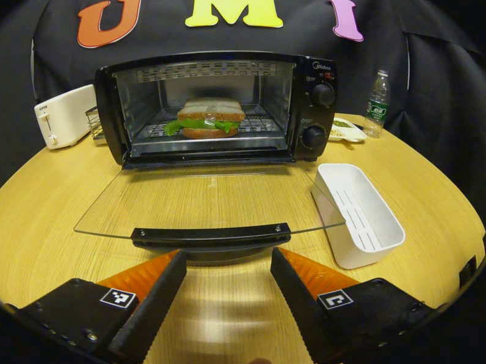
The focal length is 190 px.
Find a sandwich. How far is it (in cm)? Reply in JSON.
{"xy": [212, 116], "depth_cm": 26.5}
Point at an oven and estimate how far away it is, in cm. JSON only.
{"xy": [279, 84], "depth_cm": 27.8}
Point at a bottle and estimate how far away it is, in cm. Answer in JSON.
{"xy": [379, 94], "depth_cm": 35.0}
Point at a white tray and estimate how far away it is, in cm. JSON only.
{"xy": [363, 240], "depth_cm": 17.3}
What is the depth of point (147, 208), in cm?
23.2
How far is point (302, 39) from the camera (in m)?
0.505
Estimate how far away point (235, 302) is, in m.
0.131
